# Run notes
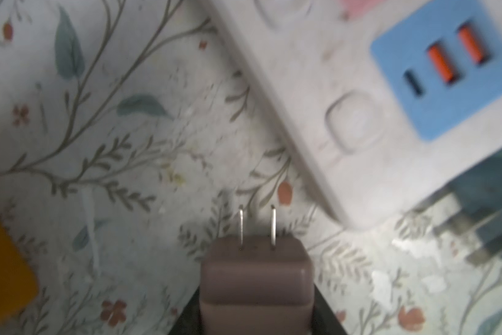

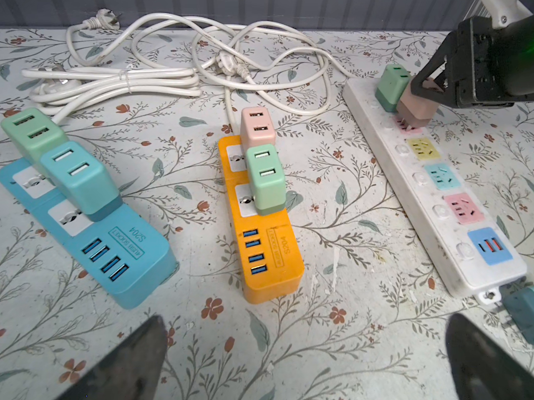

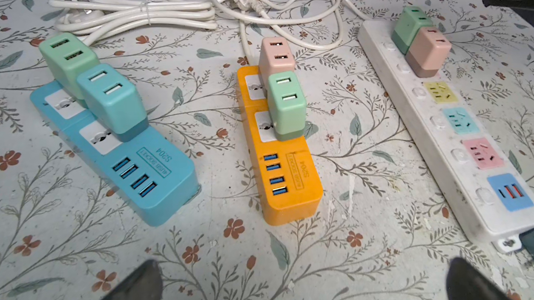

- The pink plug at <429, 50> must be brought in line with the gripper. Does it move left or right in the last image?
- Left.
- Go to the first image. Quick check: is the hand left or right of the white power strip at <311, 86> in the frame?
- Left.
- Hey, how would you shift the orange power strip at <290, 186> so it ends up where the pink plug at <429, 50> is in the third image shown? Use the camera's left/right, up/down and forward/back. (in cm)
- 16 cm right / 13 cm up / 10 cm forward.
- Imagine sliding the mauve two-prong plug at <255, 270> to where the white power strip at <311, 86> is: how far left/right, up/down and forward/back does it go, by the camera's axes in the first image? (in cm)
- 2 cm right / 6 cm up / 1 cm back.
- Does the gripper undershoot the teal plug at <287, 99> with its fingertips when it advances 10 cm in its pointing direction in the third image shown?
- Yes.
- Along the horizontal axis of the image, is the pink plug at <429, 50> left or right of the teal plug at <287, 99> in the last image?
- Right.
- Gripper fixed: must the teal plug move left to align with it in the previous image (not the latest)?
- No.
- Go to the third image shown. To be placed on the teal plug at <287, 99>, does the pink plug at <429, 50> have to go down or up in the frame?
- Down.
